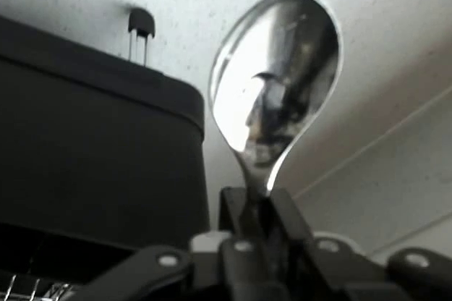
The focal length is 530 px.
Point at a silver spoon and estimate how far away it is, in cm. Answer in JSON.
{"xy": [277, 66], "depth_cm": 17.0}
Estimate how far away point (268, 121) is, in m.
0.17
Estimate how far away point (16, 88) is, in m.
0.29
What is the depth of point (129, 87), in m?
0.32
